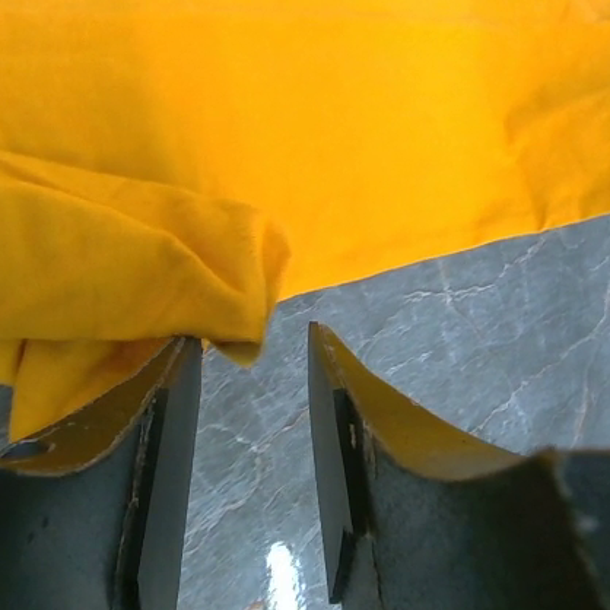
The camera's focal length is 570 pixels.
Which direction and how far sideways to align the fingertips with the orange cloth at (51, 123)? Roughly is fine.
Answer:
My estimate is 2 in left.
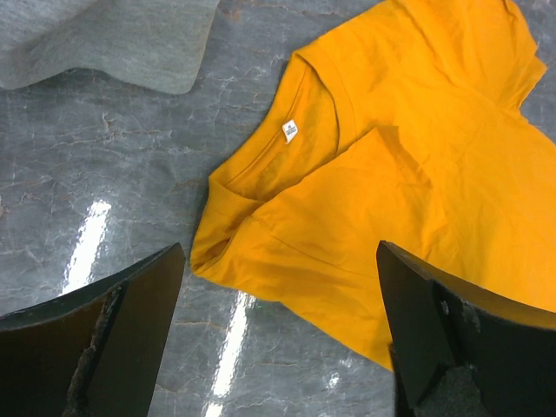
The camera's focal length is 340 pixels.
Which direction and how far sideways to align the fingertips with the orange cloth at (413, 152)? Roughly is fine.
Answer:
My estimate is 5 in right.
